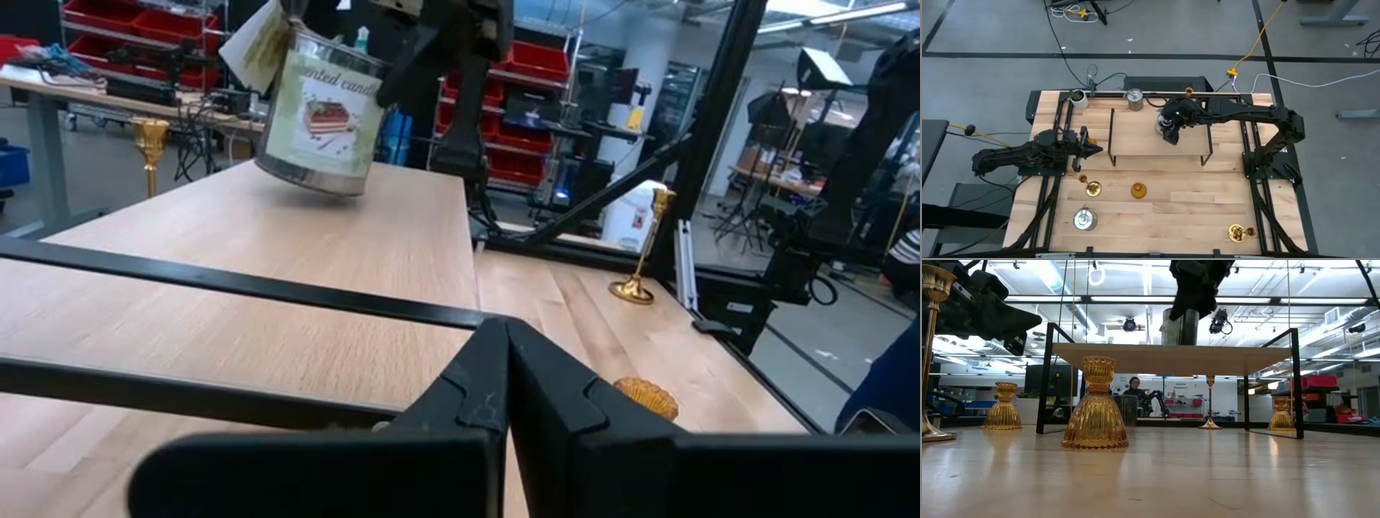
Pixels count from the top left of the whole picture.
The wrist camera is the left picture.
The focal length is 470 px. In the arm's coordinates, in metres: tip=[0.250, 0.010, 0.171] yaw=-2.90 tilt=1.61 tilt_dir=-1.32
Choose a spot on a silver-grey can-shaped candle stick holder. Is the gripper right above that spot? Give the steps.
Silver-grey can-shaped candle stick holder: at (319, 113)
Going straight down, the gripper lands at: (472, 481)
Error right in the image ≈ -0.108 m
Error up in the image ≈ 0.205 m
Image right, in the arm's axes = (cos(yaw), sin(yaw)) = (cos(-2.90), sin(-2.90)) = (-0.971, -0.239)
Image up, in the arm's axes = (-sin(yaw), cos(yaw)) = (0.239, -0.971)
Move = error right × image right + error up × image up = -0.108 × (-0.971, -0.239) + 0.205 × (0.239, -0.971) = (0.154, -0.173) m
New position = tip + move = (0.250, 0.010) + (0.154, -0.173) = (0.404, -0.163) m
Length of the move = √(0.154² + (-0.173)²) = 0.232 m
Lined up (within 0.02 m)? 0.232 ≥ 0.02, so no
